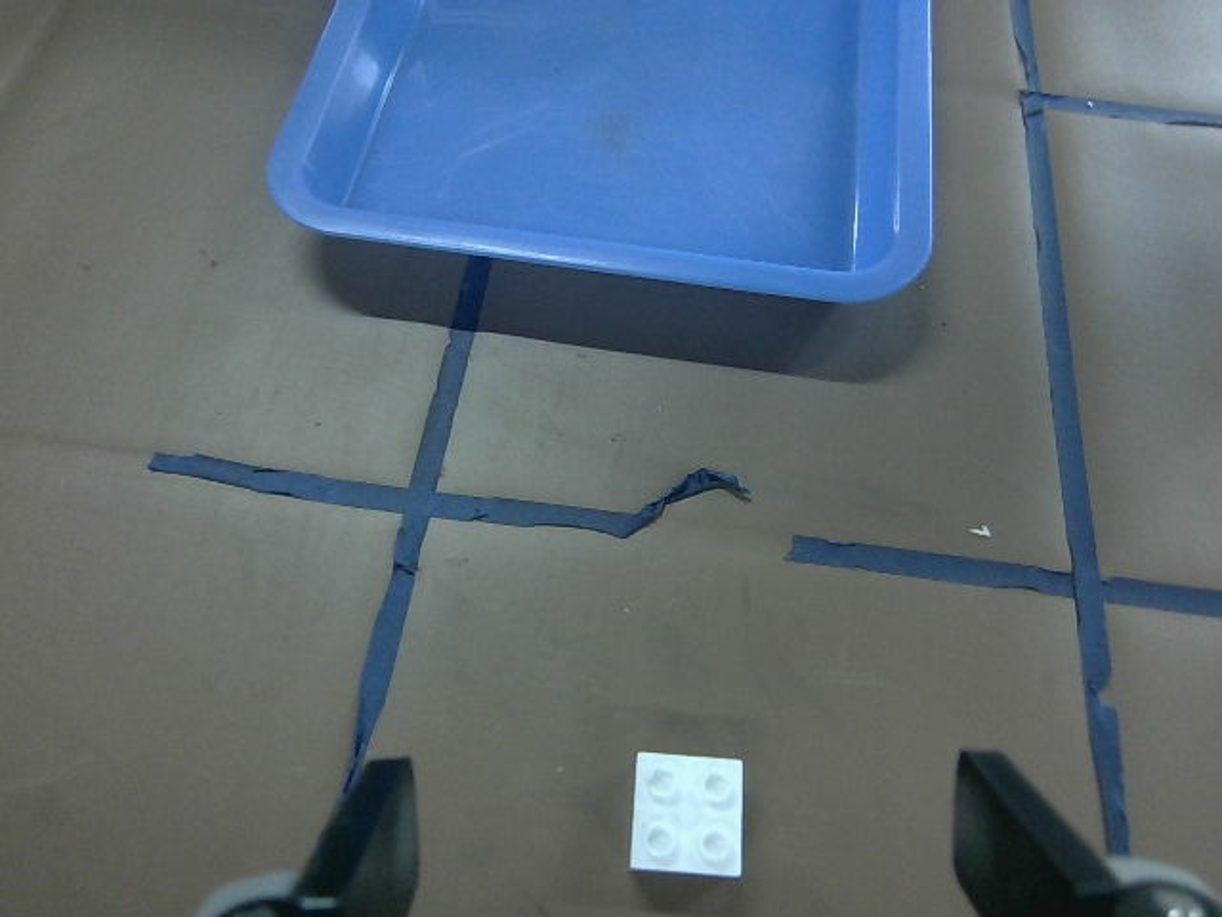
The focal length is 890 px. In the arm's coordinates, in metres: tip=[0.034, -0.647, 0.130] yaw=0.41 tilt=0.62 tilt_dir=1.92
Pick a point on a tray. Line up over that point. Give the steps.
Tray: pixel (736, 144)
Spot straight below the gripper: (644, 844)
Gap right in the image: about 0.050 m
Gap up in the image: about 0.292 m
Image right, in the arm's axes = (cos(yaw), sin(yaw)) = (cos(0.41), sin(0.41)) = (0.917, 0.399)
Image up, in the arm's axes = (-sin(yaw), cos(yaw)) = (-0.399, 0.917)
Move = gap right * image right + gap up * image up = 0.050 * (0.917, 0.399) + 0.292 * (-0.399, 0.917) = (-0.071, 0.288) m
Goal = tip + move = (0.034, -0.647) + (-0.071, 0.288) = (-0.037, -0.359) m
Distance to move = sqrt((-0.071)^2 + 0.288^2) = 0.297 m
Lined up to begin with (within 0.02 m)? 0.297 >= 0.02, so no
